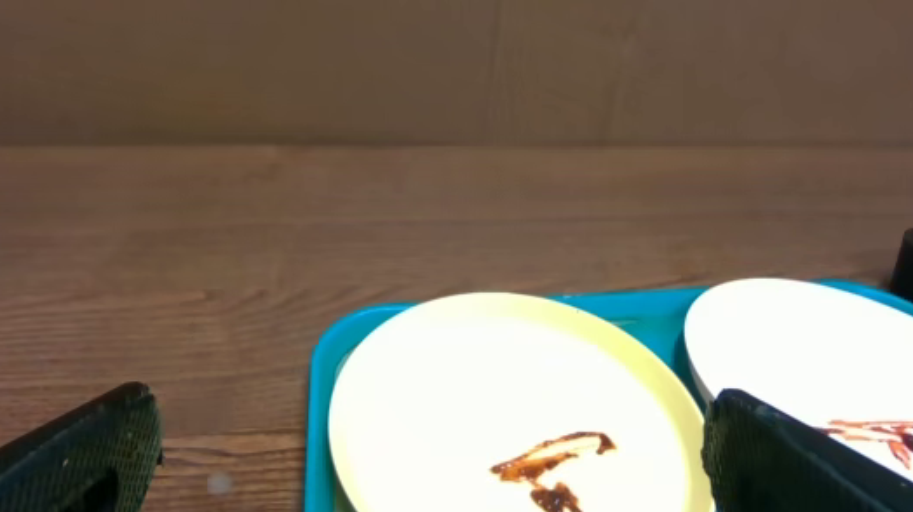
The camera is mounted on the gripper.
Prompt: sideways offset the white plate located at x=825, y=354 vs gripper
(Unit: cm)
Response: 24.8 cm right to line up with the white plate located at x=825, y=354.

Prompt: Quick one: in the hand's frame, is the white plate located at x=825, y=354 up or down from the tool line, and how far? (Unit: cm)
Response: The up/down offset of the white plate located at x=825, y=354 from the tool axis, in gripper coordinates, is 16.3 cm down.

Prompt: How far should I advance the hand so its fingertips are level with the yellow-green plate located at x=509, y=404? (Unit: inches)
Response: Roughly 6.2 in ahead of the tips.

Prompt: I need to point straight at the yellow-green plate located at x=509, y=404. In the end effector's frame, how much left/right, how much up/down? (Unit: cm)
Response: In the gripper frame, pointing the fingers straight at the yellow-green plate located at x=509, y=404 calls for a shift of 4.2 cm right and 15.4 cm down.

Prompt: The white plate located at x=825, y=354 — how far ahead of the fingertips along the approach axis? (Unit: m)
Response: The white plate located at x=825, y=354: 0.208 m.

